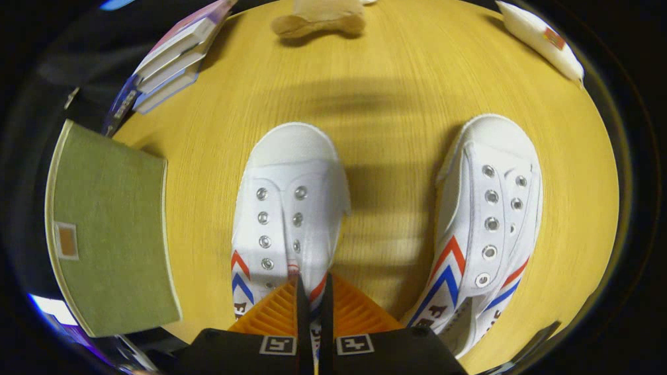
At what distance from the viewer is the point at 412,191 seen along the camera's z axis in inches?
6.52

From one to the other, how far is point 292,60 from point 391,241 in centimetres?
26.4

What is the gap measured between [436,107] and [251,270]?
0.22 m

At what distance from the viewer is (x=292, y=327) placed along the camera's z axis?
0.256 feet

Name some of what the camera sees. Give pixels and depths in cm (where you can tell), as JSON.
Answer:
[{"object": "plush toy", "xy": [328, 7]}, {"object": "white shoe", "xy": [289, 211], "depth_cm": 13.7}, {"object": "white packet", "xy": [540, 40]}, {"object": "green storage box", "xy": [109, 231]}]

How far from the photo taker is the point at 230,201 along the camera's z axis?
0.688 feet

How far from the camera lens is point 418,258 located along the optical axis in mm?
154

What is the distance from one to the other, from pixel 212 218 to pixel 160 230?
102 mm

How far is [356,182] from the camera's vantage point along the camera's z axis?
0.18 m

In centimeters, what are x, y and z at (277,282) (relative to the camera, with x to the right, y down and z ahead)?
(-3.6, 7.3, 13.0)

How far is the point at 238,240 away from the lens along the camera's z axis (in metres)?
0.14

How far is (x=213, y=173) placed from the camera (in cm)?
22.2

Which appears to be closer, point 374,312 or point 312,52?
point 374,312

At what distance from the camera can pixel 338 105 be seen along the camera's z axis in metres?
0.20

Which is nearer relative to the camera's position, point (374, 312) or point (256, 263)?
point (374, 312)

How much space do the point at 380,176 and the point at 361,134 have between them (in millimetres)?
47

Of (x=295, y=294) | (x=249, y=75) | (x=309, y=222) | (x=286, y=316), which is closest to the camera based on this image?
(x=286, y=316)

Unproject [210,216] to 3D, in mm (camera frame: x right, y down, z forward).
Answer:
(-137, 37, 213)
